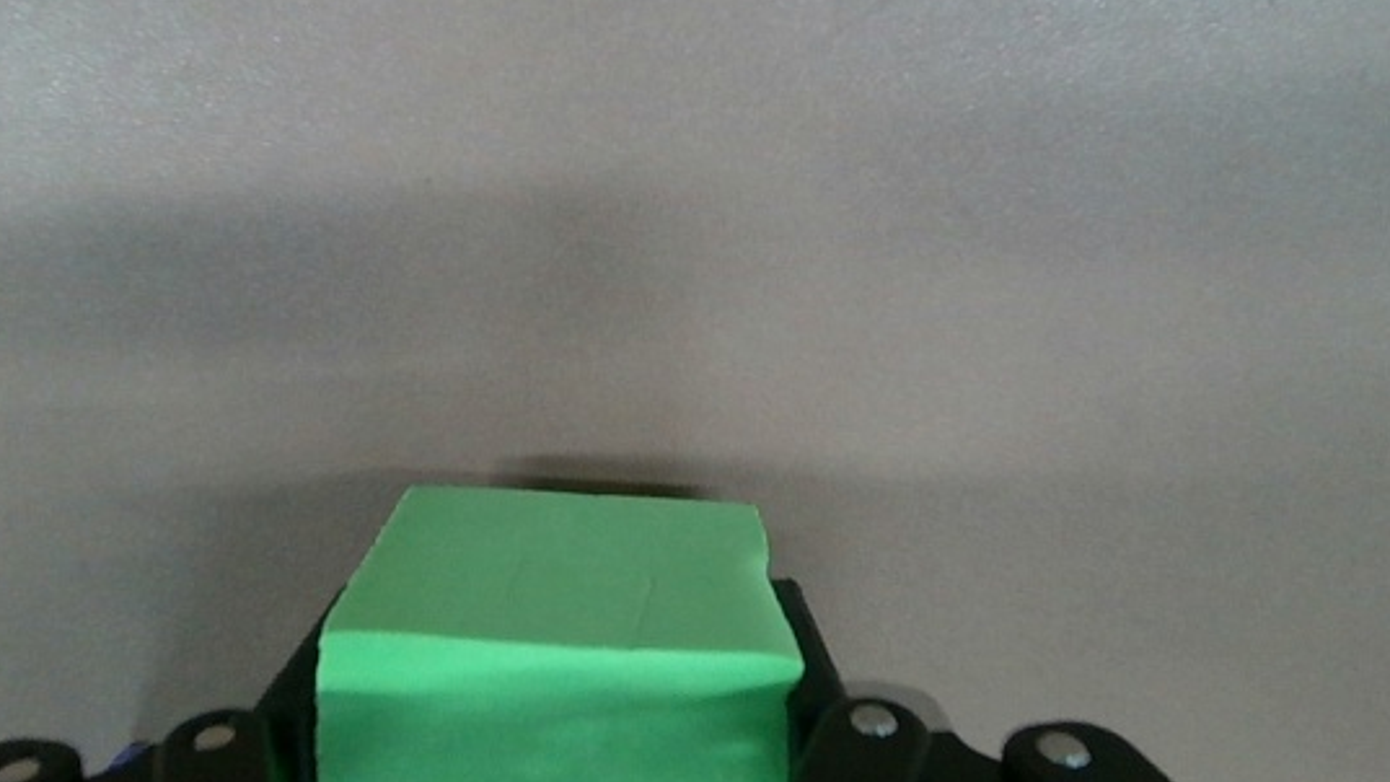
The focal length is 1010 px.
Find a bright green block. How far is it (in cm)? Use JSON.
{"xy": [557, 671], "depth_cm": 11.3}
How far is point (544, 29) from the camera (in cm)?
18.1
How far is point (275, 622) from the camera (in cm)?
20.1
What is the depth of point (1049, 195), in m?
0.181
